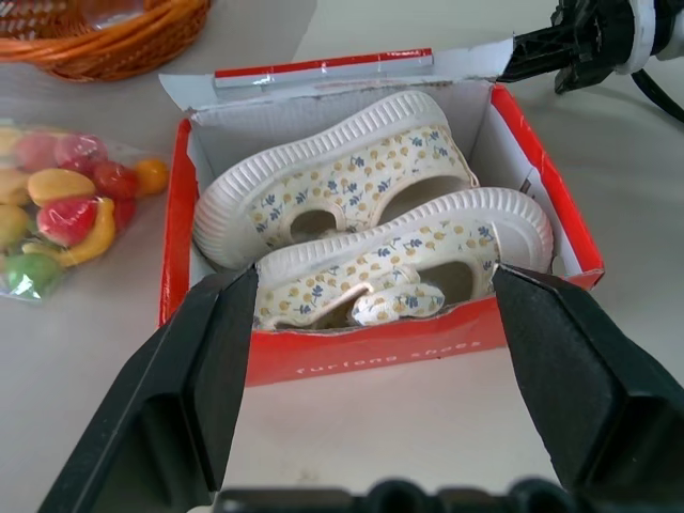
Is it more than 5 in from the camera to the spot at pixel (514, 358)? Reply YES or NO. NO.
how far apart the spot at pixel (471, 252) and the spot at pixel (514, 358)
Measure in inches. 4.0 in.
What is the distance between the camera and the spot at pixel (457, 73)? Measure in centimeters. 23.9 cm.
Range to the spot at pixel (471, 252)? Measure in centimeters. 19.0 cm.
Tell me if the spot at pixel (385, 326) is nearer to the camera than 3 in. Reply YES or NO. NO.
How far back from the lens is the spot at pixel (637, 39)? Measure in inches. 9.8 in.
